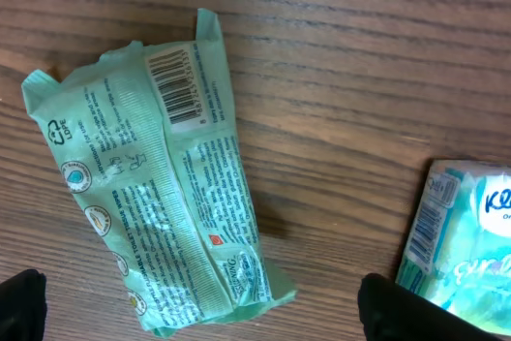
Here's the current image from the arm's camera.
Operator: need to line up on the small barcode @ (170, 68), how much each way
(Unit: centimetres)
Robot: 1.4 left / 5.9 up
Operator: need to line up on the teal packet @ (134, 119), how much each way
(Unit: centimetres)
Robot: 2.7 left / 4.3 up
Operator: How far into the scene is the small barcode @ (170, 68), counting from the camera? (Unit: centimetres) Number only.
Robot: 10.7
